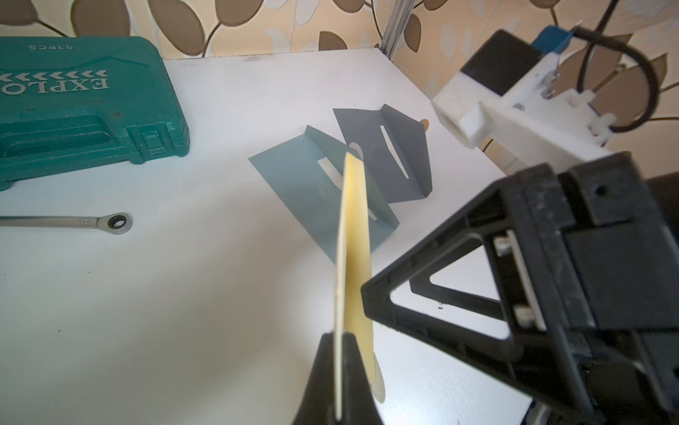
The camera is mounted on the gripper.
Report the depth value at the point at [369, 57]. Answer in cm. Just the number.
62.8
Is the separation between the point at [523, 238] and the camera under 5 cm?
Nope
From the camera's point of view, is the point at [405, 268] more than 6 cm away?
Yep
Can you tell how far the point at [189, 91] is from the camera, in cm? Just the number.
39.4
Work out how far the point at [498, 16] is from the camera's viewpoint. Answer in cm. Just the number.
50.0
